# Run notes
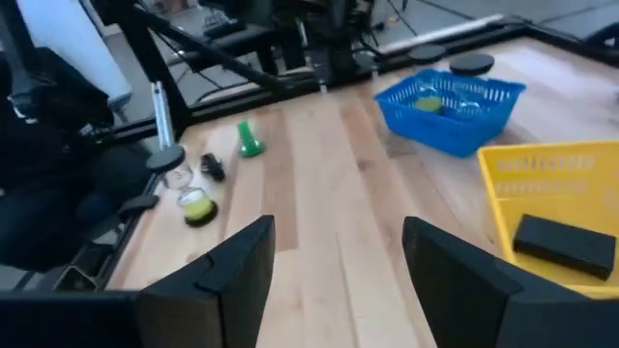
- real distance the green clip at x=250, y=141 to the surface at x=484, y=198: 34 cm
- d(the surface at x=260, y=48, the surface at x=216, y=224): 84 cm
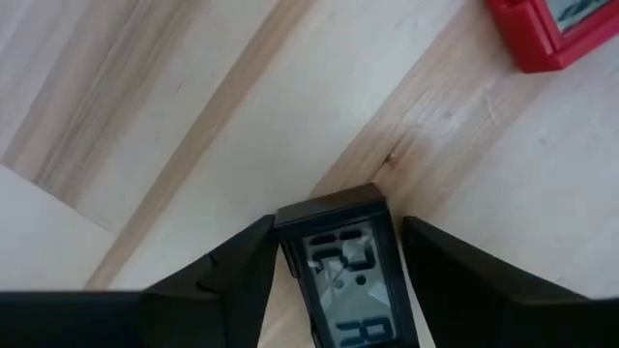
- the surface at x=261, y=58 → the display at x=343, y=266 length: 6 cm
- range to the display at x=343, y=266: 8 cm
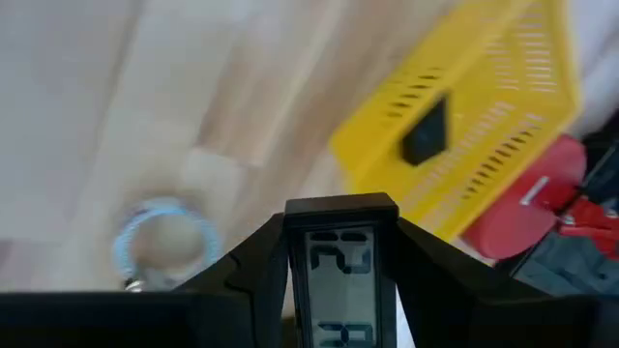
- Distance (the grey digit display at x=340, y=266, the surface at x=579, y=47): 33 cm
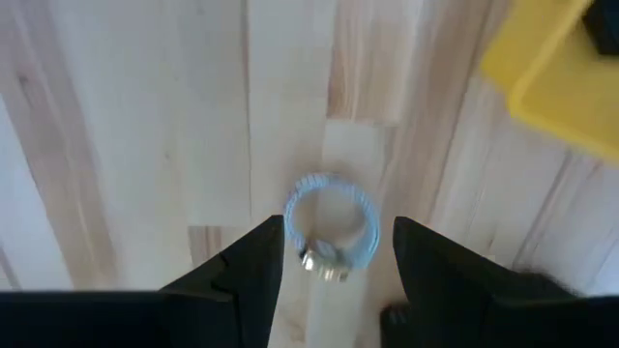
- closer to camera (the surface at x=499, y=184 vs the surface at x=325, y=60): The surface at x=325, y=60
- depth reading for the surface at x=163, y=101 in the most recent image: 17 cm
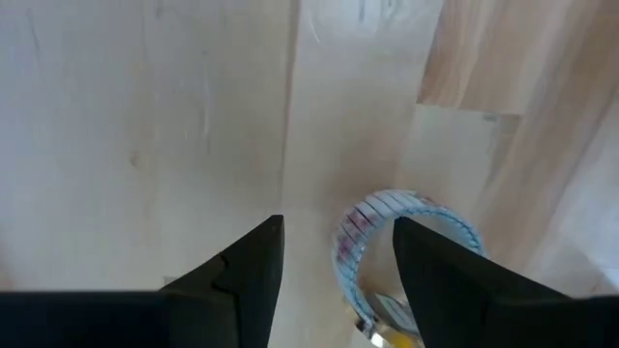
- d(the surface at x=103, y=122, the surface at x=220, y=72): 4 cm
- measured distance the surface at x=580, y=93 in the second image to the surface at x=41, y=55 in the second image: 15 cm
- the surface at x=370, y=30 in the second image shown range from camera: 8 cm
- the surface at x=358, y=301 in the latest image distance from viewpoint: 11 cm
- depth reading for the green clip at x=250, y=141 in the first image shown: 51 cm
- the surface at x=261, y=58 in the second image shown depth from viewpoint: 8 cm
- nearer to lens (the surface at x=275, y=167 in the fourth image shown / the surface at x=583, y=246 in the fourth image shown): The surface at x=275, y=167 in the fourth image shown
